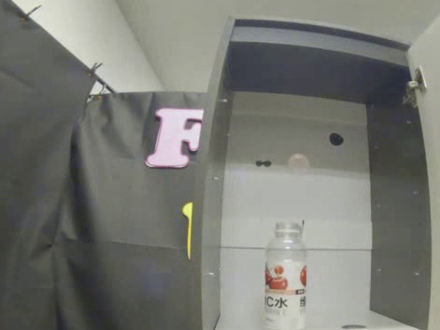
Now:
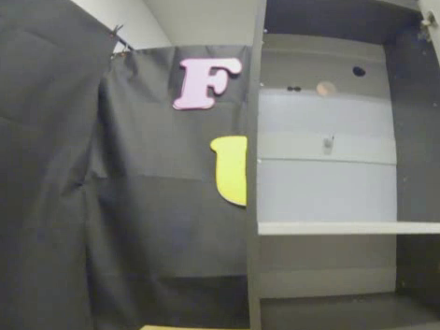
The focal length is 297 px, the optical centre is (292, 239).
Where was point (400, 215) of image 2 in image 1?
[372, 309]
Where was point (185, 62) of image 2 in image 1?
[161, 111]
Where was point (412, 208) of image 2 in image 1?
[385, 303]
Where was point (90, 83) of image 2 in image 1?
[63, 132]
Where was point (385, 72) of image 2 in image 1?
[365, 139]
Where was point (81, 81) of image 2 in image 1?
[54, 129]
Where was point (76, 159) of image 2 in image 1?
[46, 218]
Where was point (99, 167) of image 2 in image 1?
[69, 228]
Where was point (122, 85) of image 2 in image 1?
[96, 135]
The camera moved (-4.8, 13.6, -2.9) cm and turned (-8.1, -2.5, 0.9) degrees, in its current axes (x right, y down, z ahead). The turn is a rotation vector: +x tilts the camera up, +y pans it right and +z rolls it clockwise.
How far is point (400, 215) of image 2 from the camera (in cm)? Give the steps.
Same point in image 1: (372, 309)
Lens distortion: too large to triangulate
Estimated depth: about 69.5 cm
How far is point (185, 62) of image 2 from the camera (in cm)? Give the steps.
Same point in image 1: (161, 111)
Lens distortion: too large to triangulate
Estimated depth: about 103.2 cm
